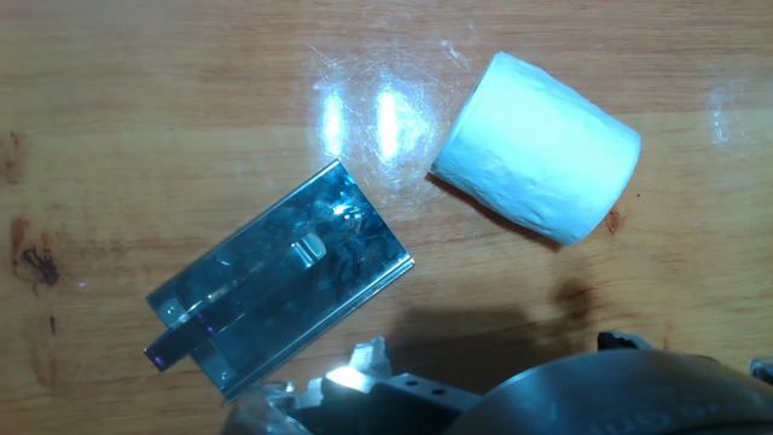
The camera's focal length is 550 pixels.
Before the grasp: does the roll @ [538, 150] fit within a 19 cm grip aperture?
Yes
